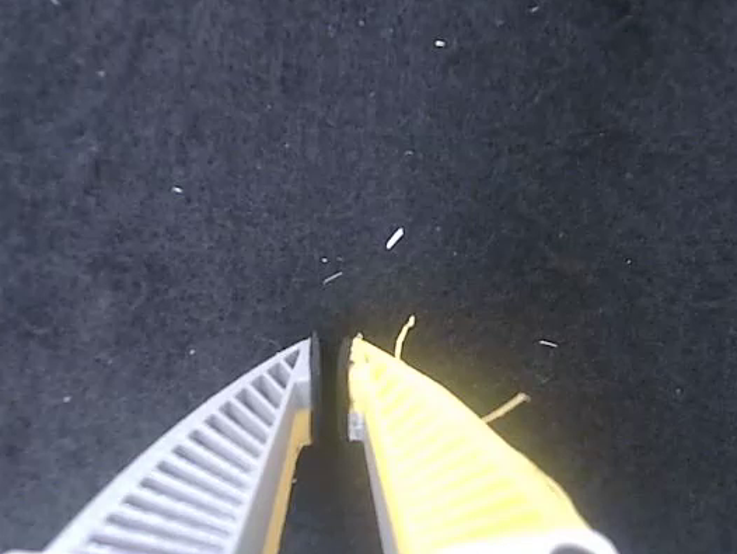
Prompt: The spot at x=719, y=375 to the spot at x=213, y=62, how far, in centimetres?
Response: ~13.4 centimetres

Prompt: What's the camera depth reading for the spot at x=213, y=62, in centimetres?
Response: ~13.1 centimetres

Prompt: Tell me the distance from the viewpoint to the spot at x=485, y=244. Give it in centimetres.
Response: ~14.1 centimetres

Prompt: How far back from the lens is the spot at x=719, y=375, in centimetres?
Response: ~15.0 centimetres

